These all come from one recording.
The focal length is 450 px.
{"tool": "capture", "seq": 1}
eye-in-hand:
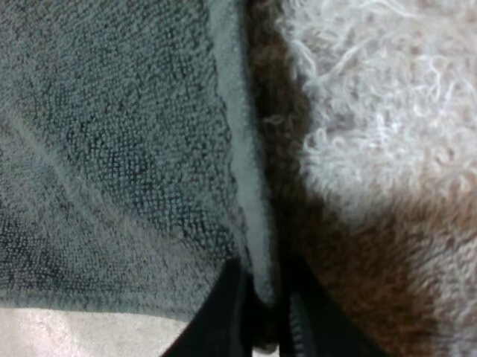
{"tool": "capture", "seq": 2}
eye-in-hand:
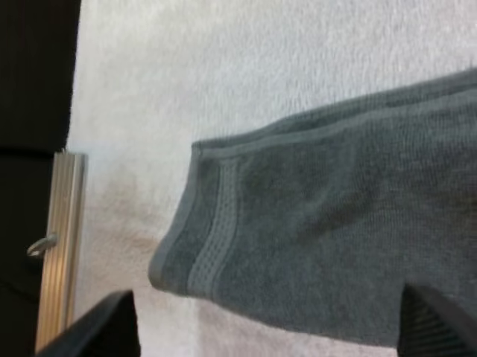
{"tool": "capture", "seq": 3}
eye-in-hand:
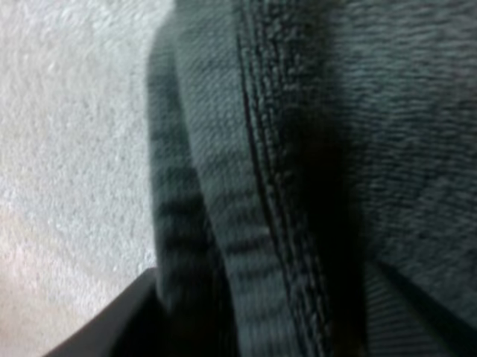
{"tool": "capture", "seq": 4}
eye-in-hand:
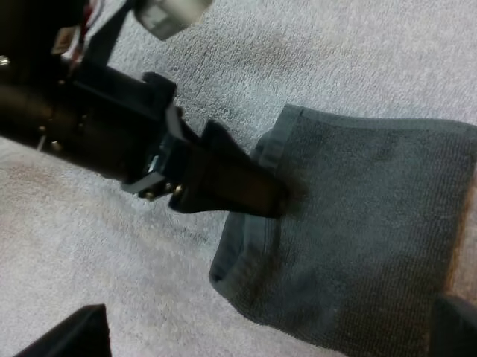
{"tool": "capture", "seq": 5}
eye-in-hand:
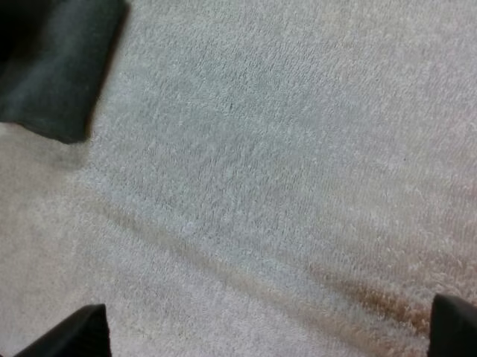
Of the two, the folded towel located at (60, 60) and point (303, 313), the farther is the folded towel located at (60, 60).
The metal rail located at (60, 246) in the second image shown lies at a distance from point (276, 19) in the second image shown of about 41.1 cm.
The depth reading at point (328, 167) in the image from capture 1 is 10.8 cm.
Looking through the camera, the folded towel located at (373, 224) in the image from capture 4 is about 29.9 cm away.
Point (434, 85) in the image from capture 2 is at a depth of 25.8 cm.
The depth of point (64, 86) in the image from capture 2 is 63.7 cm.
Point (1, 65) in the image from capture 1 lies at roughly 17.4 cm from the camera.
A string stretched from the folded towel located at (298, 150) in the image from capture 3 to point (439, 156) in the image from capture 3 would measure 3.7 cm.
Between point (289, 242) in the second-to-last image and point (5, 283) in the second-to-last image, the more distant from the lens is point (5, 283) in the second-to-last image.
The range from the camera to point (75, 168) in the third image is 19.4 cm.
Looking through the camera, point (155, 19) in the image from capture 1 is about 12.2 cm away.
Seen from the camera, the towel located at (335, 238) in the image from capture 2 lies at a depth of 29.7 cm.
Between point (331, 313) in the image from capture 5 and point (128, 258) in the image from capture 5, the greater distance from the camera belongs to point (128, 258) in the image from capture 5.
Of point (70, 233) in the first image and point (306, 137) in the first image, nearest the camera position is point (306, 137) in the first image.
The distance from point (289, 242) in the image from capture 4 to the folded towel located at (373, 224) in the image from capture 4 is 5.8 cm.
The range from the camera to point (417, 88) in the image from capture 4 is 31.6 cm.
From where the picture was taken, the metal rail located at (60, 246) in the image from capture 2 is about 59.1 cm away.
